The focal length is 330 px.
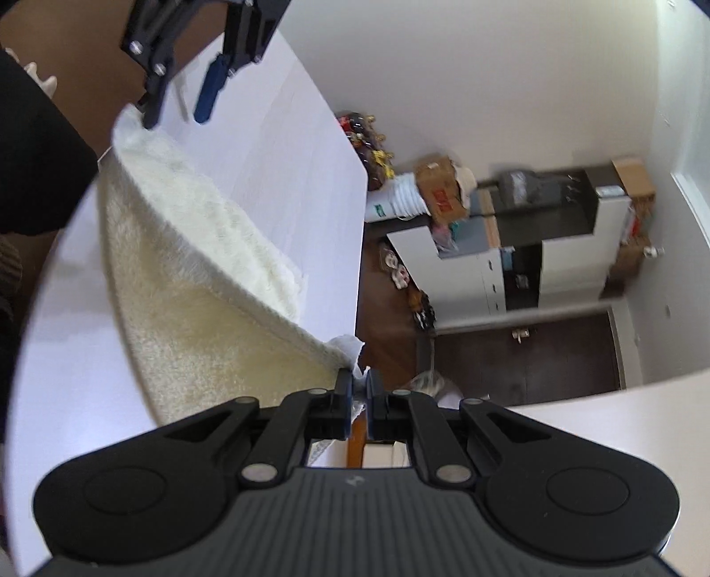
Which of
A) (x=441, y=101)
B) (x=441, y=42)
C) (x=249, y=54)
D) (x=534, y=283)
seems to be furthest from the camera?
(x=534, y=283)

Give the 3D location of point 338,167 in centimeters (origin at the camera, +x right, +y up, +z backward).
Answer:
(-2.3, 21.4, -49.7)

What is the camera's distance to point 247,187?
29.6cm

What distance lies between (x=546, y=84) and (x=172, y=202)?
2.204m

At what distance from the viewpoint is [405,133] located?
1956 mm

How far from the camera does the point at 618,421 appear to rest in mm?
1345

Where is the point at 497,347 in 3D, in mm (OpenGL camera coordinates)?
(1556, -495, -3317)

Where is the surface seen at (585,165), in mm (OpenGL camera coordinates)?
(1781, 1047, -1913)

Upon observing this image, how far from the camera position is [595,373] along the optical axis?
270.0cm

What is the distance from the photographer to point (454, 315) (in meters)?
3.459

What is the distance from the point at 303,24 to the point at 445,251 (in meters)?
1.885

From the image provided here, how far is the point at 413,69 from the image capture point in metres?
1.539

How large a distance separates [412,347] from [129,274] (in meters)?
2.998

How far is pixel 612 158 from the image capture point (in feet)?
5.830

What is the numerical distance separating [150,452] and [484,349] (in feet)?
11.976

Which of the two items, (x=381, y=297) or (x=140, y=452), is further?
(x=381, y=297)

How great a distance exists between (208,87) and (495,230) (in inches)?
102.57

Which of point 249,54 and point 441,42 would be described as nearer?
point 249,54

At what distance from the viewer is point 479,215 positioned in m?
2.529

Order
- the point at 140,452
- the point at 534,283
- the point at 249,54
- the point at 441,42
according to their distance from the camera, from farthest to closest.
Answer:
the point at 534,283 > the point at 441,42 > the point at 249,54 > the point at 140,452

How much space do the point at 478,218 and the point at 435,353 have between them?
1606 millimetres

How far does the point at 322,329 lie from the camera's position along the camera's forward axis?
0.395 meters

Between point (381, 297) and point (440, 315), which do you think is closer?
point (381, 297)
